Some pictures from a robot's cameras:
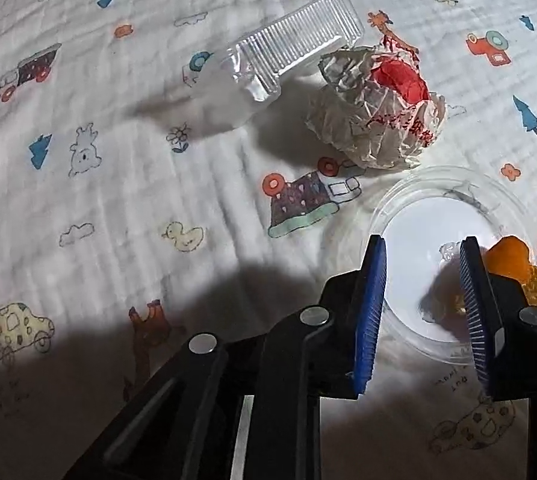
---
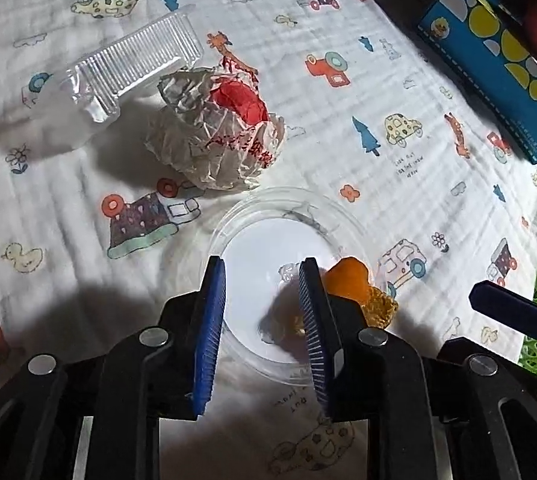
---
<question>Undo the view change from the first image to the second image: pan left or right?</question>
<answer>left</answer>
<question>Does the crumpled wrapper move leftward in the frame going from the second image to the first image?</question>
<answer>no</answer>
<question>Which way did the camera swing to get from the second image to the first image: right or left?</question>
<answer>left</answer>
